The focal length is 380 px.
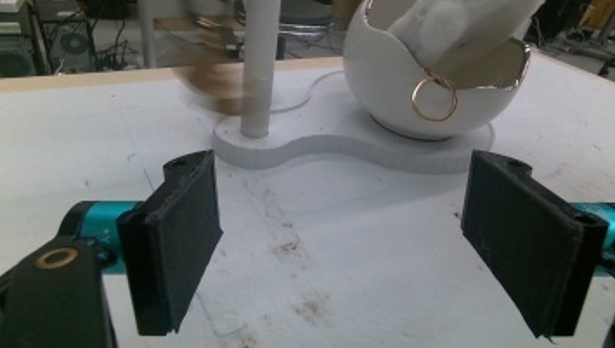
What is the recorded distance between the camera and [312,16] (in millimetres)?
1108

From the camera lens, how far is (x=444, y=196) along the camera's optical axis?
0.266 m

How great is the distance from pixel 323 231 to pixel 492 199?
132mm

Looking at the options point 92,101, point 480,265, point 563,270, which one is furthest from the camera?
point 92,101

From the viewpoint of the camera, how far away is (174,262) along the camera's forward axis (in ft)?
0.251

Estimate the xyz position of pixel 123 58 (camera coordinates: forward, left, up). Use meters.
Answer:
(1.803, 0.884, 0.560)

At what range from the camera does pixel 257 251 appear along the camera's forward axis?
0.200 meters

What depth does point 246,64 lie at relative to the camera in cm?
24.2

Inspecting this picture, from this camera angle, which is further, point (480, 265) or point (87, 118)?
point (87, 118)

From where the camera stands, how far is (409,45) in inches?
9.43

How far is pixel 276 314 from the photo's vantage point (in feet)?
0.565

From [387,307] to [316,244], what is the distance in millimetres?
50

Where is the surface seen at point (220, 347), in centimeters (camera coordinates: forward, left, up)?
(15.6, 3.6, -7.2)

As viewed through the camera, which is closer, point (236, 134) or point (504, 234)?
point (504, 234)

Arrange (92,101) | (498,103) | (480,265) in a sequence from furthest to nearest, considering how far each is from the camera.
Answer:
(92,101) → (498,103) → (480,265)

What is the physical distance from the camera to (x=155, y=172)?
0.789 feet

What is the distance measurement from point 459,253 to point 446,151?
97mm

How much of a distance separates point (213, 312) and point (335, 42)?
273.0 cm

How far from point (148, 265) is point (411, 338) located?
0.140m

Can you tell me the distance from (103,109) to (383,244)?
23.5 cm

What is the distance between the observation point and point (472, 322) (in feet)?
0.603

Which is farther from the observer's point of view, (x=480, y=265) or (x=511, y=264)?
(x=480, y=265)

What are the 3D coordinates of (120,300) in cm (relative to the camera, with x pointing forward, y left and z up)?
(16.7, 8.3, -5.6)
